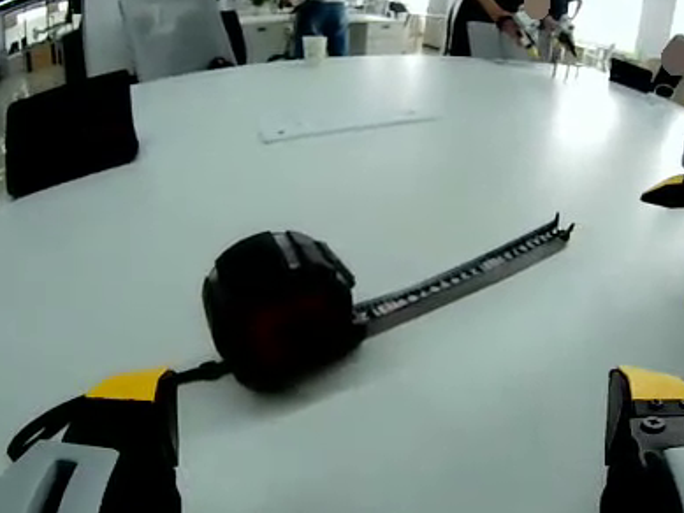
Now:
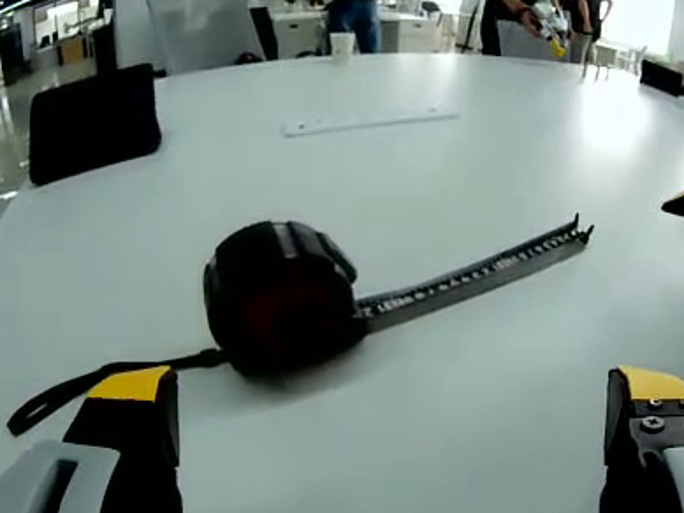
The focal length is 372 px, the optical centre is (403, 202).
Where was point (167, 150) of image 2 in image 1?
[146, 158]
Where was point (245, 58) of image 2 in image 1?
[217, 63]
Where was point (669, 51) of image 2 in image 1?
[637, 49]
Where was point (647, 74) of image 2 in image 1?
[616, 72]
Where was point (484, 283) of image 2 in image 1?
[473, 283]
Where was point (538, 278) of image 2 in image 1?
[524, 276]
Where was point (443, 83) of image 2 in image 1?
[420, 85]
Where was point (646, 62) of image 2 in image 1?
[614, 60]
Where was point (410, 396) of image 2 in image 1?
[412, 396]
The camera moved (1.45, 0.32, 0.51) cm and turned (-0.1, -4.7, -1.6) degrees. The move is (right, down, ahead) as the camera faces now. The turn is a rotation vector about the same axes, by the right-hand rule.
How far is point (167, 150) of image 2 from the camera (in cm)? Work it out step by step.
In image 1: (146, 158)
Lens distortion: too large to triangulate
Estimated depth ≈ 46.6 cm
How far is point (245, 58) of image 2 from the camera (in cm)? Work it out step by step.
In image 1: (217, 63)
Lens distortion: too large to triangulate
Estimated depth ≈ 112.5 cm
